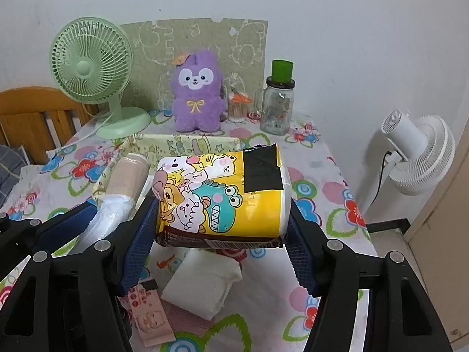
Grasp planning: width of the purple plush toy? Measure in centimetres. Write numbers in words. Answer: twelve centimetres
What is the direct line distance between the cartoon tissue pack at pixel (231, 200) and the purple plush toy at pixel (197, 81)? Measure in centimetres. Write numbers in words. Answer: fifty centimetres
